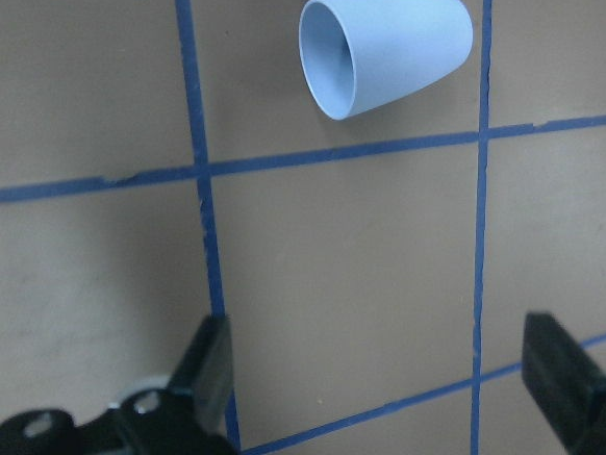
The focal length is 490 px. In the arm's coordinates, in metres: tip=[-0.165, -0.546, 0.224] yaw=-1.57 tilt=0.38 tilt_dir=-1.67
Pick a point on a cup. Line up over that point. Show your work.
Cup: at (373, 48)
Where the gripper would land: (253, 189)
Gap right in the image ≈ 0.065 m
Gap up in the image ≈ 0.096 m
Image right, in the arm's axes = (cos(yaw), sin(yaw)) = (cos(-1.57), sin(-1.57)) = (0.001, -1.000)
Image up, in the arm's axes = (-sin(yaw), cos(yaw)) = (1.000, 0.001)
Move = gap right × image right + gap up × image up = 0.065 × (0.001, -1.000) + 0.096 × (1.000, 0.001) = (0.096, -0.065) m
Goal = tip + move = (-0.165, -0.546) + (0.096, -0.065) = (-0.069, -0.611) m
Length of the move = √(0.096² + (-0.065)²) = 0.116 m
Lined up before moving (within 0.02 m)? 0.116 ≥ 0.02, so no
